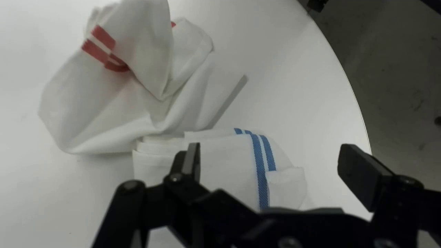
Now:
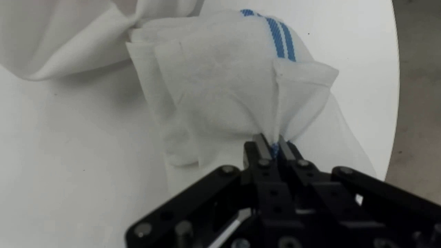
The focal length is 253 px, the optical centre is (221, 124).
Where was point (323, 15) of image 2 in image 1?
[311, 155]
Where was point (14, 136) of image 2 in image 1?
[31, 187]
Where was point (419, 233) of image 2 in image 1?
on the gripper
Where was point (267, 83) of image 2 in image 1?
hidden
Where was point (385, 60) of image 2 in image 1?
hidden
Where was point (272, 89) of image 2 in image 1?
hidden
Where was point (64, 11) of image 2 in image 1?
[112, 107]
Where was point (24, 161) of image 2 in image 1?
[27, 211]
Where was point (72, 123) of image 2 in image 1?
[81, 188]
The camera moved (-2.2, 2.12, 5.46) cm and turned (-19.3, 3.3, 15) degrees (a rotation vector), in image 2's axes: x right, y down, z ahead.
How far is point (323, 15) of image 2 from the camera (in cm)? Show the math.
In image 1: (311, 155)
Lens distortion: small
Without the rotation = (311, 155) rotated by (19.3, -3.3, -15) degrees = (291, 47)
Parallax in x = 291 - 323 = -32 px
Pixels from centre = 291 - 221 = 70 px
Depth = (focal length * move right - pixels from centre * move ahead) / parallax = (253 * (-2.2) - 70 * 5.46) / (-32) = (-556.6 - 382.2) / (-32) = -938.8 / (-32) = 29.3 cm
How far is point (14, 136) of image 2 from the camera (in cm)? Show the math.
In image 1: (31, 187)
Lens distortion: small
Without the rotation = (31, 187) rotated by (19.3, -3.3, -15) degrees = (31, 150)
Parallax in x = 31 - 14 = 17 px
Pixels from centre = 31 - 221 = -190 px
Depth = (focal length * move right - pixels from centre * move ahead) / parallax = (253 * (-2.2) - (-190) * 5.46) / 17 = (-556.6 - (-1037.4)) / 17 = 480.8 / 17 = 28.3 cm
